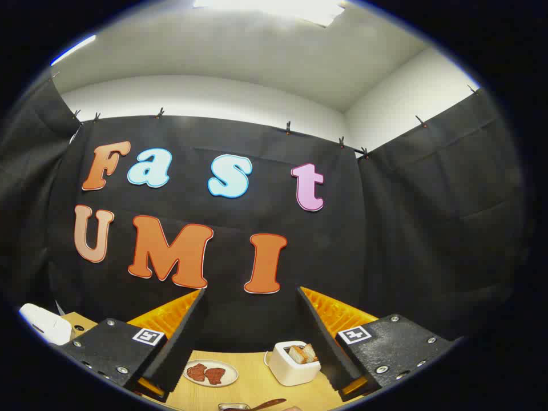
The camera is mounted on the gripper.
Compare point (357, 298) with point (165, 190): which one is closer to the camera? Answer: point (165, 190)
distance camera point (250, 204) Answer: 81.8 centimetres
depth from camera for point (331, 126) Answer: 231.7 centimetres
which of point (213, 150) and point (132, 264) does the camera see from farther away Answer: point (213, 150)
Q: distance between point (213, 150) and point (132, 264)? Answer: 72.2 centimetres
